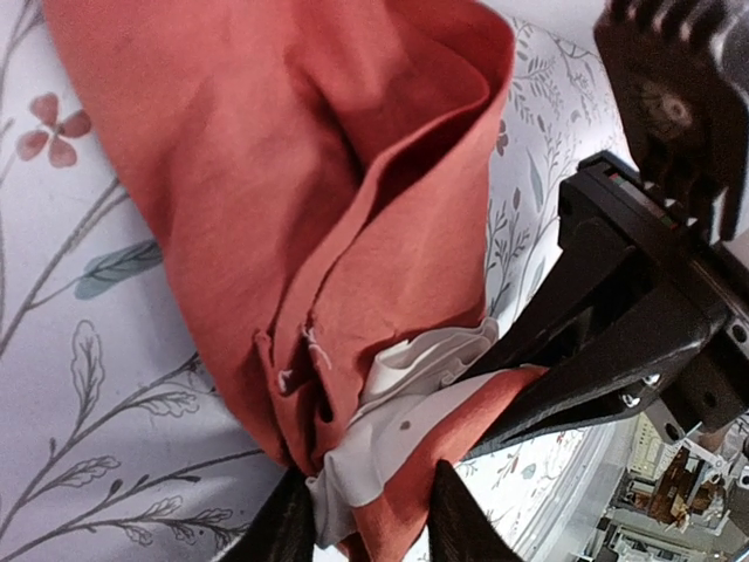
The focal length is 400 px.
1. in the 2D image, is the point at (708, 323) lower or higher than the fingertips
Higher.
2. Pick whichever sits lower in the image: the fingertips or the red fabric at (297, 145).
The fingertips.
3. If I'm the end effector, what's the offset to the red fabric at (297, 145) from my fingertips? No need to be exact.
Left: 2 cm, up: 8 cm, forward: 2 cm.
